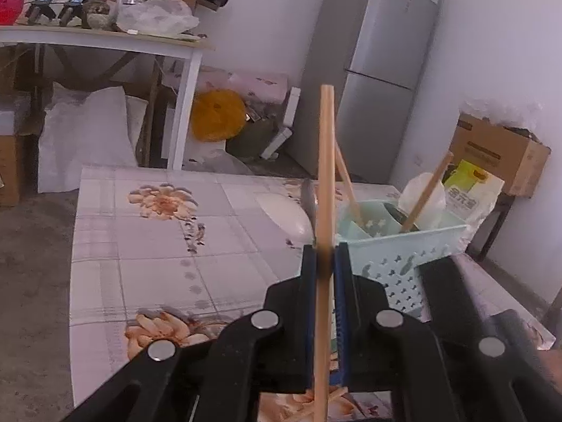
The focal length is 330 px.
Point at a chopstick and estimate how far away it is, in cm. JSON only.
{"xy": [415, 209], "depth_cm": 25.3}
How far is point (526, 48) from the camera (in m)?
1.465
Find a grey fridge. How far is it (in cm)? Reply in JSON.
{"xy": [371, 39], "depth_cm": 185.1}
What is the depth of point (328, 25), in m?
2.079
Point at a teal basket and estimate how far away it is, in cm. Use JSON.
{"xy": [383, 255], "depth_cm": 26.5}
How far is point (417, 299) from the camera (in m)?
0.350
